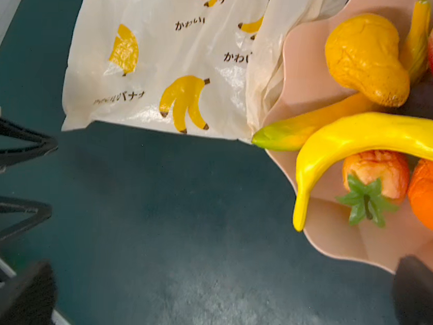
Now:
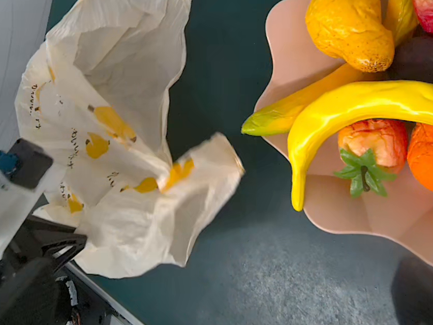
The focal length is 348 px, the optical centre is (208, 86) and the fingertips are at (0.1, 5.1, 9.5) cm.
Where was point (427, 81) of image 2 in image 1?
out of view
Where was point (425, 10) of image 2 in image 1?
out of view
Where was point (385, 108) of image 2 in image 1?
[400, 141]
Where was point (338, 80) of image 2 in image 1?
[349, 109]
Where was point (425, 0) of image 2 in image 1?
out of view
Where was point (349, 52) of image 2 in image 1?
[368, 83]
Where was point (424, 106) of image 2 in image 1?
out of view
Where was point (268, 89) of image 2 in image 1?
[276, 106]
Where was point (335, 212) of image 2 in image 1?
[332, 237]
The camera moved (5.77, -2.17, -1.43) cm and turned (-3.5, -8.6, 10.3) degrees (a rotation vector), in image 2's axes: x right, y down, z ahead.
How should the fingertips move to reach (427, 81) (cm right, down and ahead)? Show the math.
Match in image 1: out of view, so can't triangulate
Depth by eye ≈ 26.3 cm
Right of the camera = (x - centre x) × depth / focal length = (427 - 208) × 26.3 / 348 = 16.6 cm
Down from the camera = (y - centre y) × depth / focal length = (81 - 86) × 26.3 / 348 = -0.4 cm
Offset = (right, down, depth) - fingertips = (16.6, -0.4, 26.3) - (0.1, 5.1, 9.5) = (16.5, -5.5, 16.8) cm
If I closed now, would that point be between the fingertips? no
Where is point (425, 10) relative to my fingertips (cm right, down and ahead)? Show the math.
Match in image 1: out of view, so can't triangulate
Depth by eye ≈ 27.1 cm
Right of the camera ≈ 16.9 cm
Down from the camera ≈ -5.5 cm
Offset = (right, down, depth) - fingertips = (16.9, -5.5, 27.1) - (0.1, 5.1, 9.5) = (16.8, -10.6, 17.6) cm
If I closed now, would that point be between the fingertips? no
